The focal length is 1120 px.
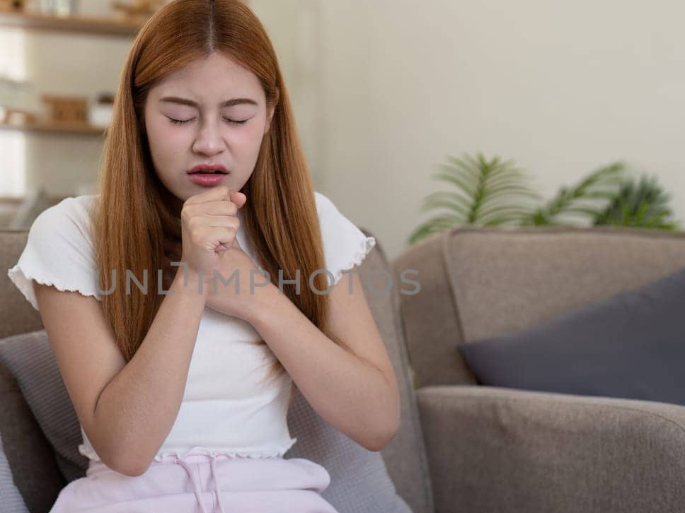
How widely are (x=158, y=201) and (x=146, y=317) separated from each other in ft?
0.56

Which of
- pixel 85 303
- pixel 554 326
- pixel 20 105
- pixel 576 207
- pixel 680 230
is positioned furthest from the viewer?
pixel 20 105

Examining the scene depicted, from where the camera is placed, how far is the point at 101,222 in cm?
137

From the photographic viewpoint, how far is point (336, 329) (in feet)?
4.85

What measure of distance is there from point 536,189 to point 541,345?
1.44 meters

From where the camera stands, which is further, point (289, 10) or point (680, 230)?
point (289, 10)

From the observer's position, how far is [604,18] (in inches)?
122

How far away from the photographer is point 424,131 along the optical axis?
398 cm

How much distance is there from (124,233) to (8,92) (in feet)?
12.0

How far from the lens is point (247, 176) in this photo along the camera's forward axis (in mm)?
1389

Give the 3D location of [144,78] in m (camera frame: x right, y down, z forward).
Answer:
(-0.24, -0.22, 1.36)

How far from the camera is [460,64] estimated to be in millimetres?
3767

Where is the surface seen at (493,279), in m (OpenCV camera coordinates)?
(0.28, 0.04, 2.10)

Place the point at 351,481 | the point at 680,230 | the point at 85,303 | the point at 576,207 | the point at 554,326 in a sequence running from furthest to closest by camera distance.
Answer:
the point at 576,207 → the point at 680,230 → the point at 554,326 → the point at 351,481 → the point at 85,303

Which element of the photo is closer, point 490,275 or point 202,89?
point 202,89

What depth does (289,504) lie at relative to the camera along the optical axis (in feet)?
4.27

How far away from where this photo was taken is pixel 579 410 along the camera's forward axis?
1631mm

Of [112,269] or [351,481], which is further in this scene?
[351,481]

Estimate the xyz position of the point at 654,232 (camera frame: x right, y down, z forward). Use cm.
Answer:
(63, -5, 231)

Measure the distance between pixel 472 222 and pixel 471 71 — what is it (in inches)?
29.6

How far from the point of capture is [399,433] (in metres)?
1.80

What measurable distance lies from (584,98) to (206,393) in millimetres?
2106

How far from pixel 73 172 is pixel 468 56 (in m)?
2.29
